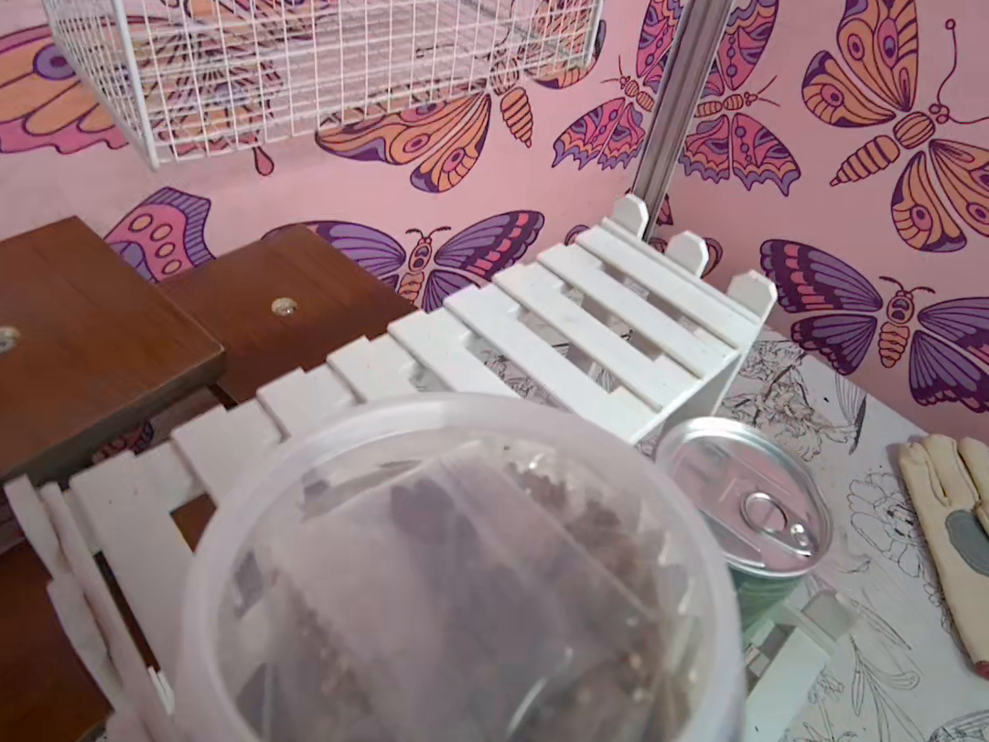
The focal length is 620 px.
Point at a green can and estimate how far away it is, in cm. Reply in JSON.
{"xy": [744, 482], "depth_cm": 26.3}
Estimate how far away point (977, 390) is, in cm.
66.1
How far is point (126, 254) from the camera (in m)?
0.432
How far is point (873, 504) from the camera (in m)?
0.582
